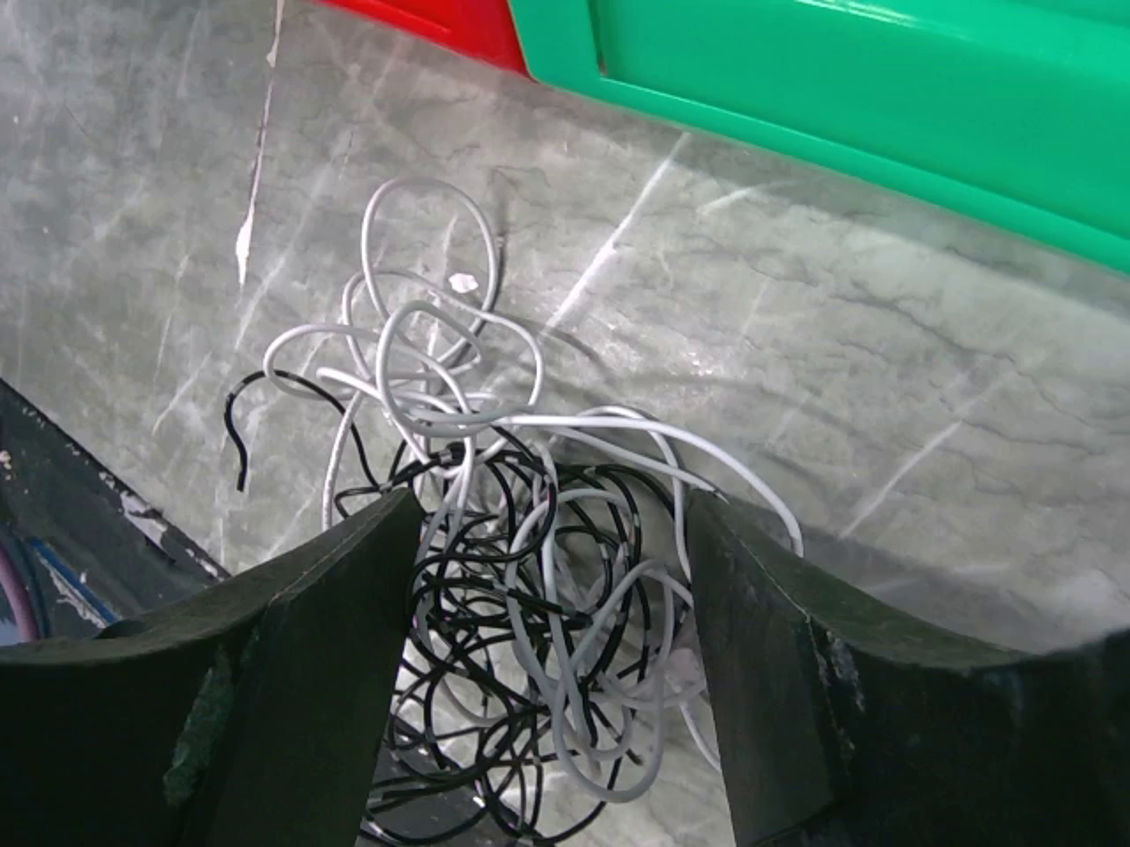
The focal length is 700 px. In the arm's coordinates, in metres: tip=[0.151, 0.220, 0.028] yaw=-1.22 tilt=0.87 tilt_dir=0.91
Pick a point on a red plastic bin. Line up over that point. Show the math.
Red plastic bin: pixel (477, 27)
Where the gripper would land: (554, 506)
Offset right in the picture ≈ -0.004 m
Offset up in the picture ≈ 0.091 m
Picture right, in the arm's axes = (cos(yaw), sin(yaw)) = (cos(-1.22), sin(-1.22)) = (0.344, -0.939)
Picture up, in the arm's axes = (-sin(yaw), cos(yaw)) = (0.939, 0.344)
Move = offset right × picture right + offset up × picture up = -0.004 × (0.344, -0.939) + 0.091 × (0.939, 0.344) = (0.084, 0.035) m
Goal = tip + move = (0.151, 0.220) + (0.084, 0.035) = (0.235, 0.255) m
Distance to move = √(0.084² + 0.035²) = 0.091 m
Already lined up (within 0.02 m)? 0.091 ≥ 0.02, so no
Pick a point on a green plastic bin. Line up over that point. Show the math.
Green plastic bin: pixel (979, 106)
Where the gripper would land: (554, 506)
Offset right in the picture ≈ 0.075 m
Offset up in the picture ≈ 0.067 m
Picture right, in the arm's axes = (cos(yaw), sin(yaw)) = (cos(-1.22), sin(-1.22)) = (0.344, -0.939)
Picture up, in the arm's axes = (-sin(yaw), cos(yaw)) = (0.939, 0.344)
Move = offset right × picture right + offset up × picture up = 0.075 × (0.344, -0.939) + 0.067 × (0.939, 0.344) = (0.089, -0.047) m
Goal = tip + move = (0.151, 0.220) + (0.089, -0.047) = (0.240, 0.173) m
Distance to move = √(0.089² + (-0.047)²) = 0.101 m
Already lined up (within 0.02 m)? 0.101 ≥ 0.02, so no
